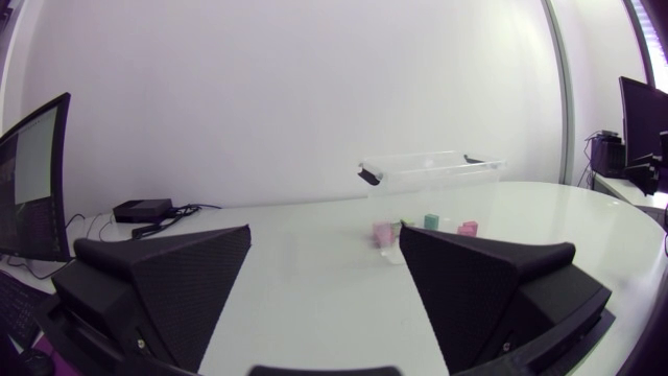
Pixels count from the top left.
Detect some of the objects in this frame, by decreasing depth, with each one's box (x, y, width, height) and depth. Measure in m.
1. black cable: [129, 204, 72, 36]; 0.719 m
2. pink block: [373, 222, 22, 26]; 0.422 m
3. green block: [424, 214, 15, 16]; 0.380 m
4. clear plastic bin: [359, 151, 147, 112]; 0.371 m

